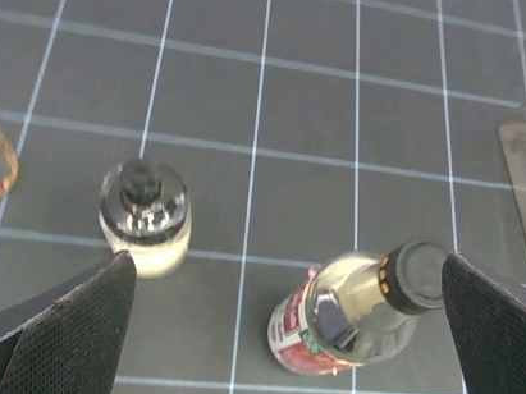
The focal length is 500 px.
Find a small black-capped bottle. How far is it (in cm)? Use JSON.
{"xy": [146, 220], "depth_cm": 32.7}
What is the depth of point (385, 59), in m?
0.567
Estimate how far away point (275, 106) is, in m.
0.513
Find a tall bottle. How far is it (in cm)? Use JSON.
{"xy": [351, 317], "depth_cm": 26.4}
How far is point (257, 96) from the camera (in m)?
0.513
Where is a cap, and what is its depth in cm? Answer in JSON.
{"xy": [410, 269], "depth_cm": 20.8}
